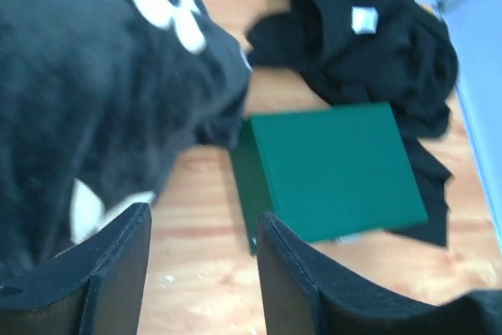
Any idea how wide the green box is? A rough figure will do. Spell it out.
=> sixteen centimetres
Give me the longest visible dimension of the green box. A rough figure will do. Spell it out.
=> twenty-four centimetres
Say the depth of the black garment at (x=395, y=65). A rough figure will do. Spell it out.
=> sixty-two centimetres
